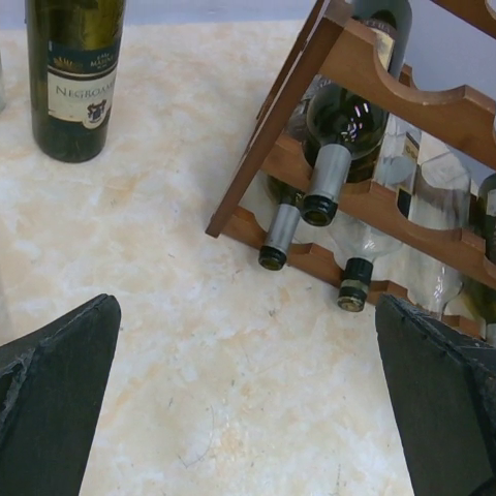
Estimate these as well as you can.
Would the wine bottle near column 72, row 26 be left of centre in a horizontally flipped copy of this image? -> no
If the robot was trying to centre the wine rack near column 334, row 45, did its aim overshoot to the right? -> no
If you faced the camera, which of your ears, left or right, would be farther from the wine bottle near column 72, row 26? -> left
